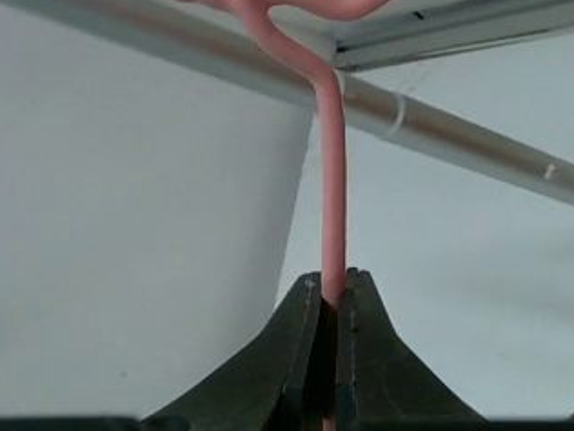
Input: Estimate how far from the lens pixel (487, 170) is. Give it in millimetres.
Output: 353 mm.
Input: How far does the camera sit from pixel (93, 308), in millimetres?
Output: 877 mm.
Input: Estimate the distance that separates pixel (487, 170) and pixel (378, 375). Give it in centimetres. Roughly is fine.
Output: 28 cm.
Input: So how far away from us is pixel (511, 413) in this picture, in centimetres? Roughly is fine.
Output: 55 cm.
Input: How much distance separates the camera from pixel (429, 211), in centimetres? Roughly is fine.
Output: 69 cm.
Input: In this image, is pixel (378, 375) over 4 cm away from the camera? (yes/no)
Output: Yes.
